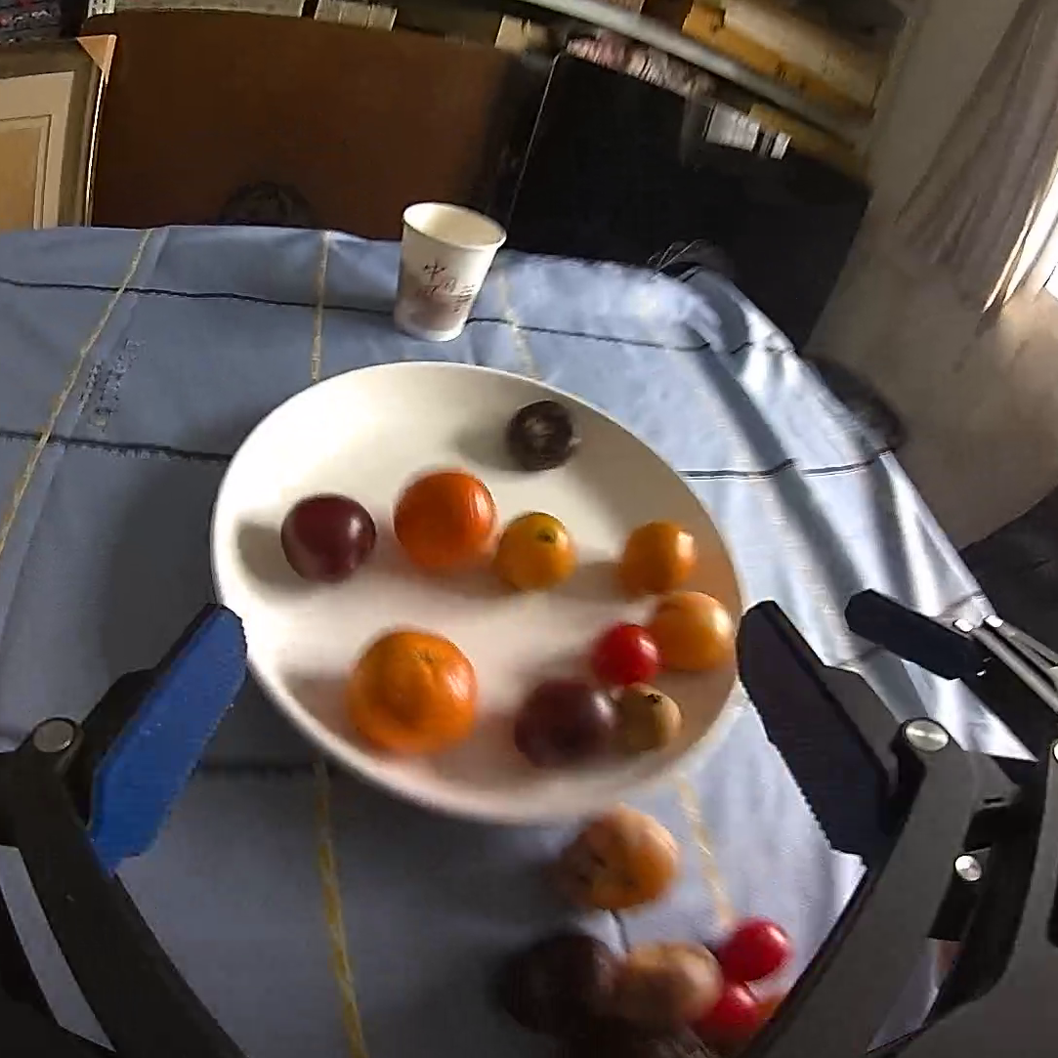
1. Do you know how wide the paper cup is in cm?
Approx. 6 cm.
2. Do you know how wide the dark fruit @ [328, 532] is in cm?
Approx. 4 cm.
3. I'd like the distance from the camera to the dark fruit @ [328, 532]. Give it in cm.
Approx. 24 cm.
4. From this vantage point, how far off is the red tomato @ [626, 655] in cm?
Approx. 24 cm.
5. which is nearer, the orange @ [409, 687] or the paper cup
The orange.
